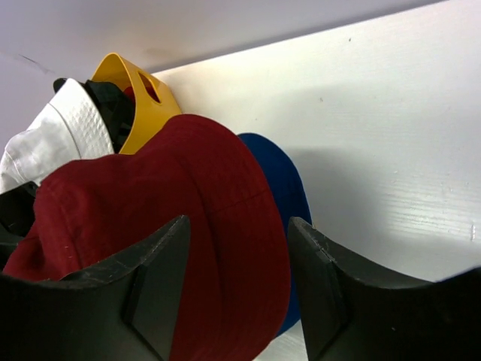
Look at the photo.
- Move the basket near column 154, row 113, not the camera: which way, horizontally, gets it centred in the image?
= right
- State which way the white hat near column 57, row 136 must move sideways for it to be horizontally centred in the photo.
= right
